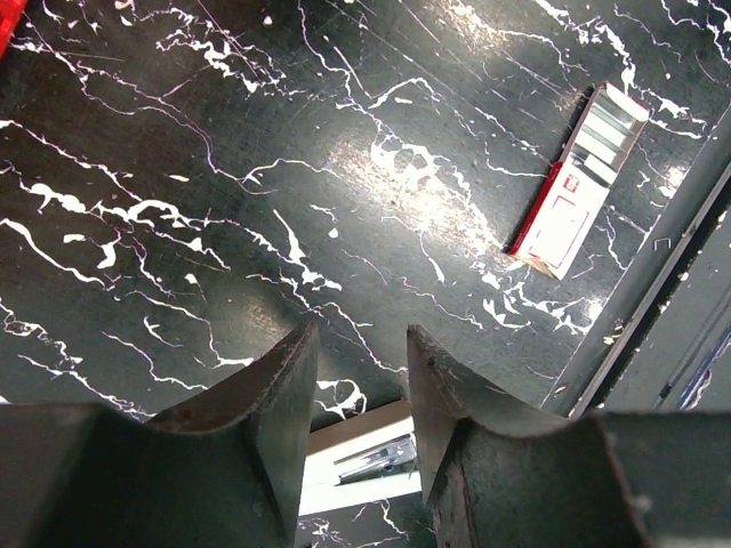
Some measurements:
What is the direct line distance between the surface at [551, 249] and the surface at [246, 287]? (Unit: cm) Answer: roughly 19.8 centimetres
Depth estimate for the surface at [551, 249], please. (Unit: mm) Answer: roughly 293 millimetres
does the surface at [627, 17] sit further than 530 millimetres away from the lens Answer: no
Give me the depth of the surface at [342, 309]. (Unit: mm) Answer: roughly 288 millimetres
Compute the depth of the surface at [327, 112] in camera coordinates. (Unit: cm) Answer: roughly 26.4 centimetres
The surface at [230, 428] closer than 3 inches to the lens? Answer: yes
